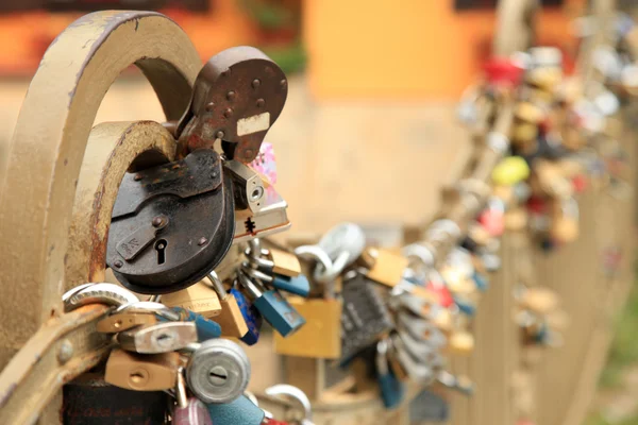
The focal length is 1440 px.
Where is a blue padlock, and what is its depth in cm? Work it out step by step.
Location: (388, 378)
Edge pixels: (379, 341), (395, 407)
Apparent size = sqrt((395 - 379)^2 + (407 - 341)^2) = 68 px
Real size ≈ 6.8 cm
Distance = focal length * real size / apparent size = 1440 * 6.8 / 68 = 144.0 cm
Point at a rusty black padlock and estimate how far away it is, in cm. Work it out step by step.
Location: (171, 224)
Edge pixels: (126, 286), (219, 156)
Apparent size = sqrt((219 - 126)^2 + (286 - 156)^2) = 160 px
Real size ≈ 10.6 cm
Distance = focal length * real size / apparent size = 1440 * 10.6 / 160 = 95.4 cm
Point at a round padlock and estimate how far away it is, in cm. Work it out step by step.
Location: (218, 371)
Edge pixels: (200, 398), (235, 343)
Apparent size = sqrt((235 - 200)^2 + (398 - 343)^2) = 65 px
Real size ≈ 4.1 cm
Distance = focal length * real size / apparent size = 1440 * 4.1 / 65 = 90.8 cm
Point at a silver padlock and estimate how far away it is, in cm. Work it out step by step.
Location: (158, 337)
Edge pixels: (117, 341), (196, 333)
Apparent size = sqrt((196 - 117)^2 + (341 - 333)^2) = 79 px
Real size ≈ 4.8 cm
Distance = focal length * real size / apparent size = 1440 * 4.8 / 79 = 87.5 cm
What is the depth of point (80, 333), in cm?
85.5
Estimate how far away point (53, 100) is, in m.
0.84
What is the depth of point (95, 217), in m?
0.88
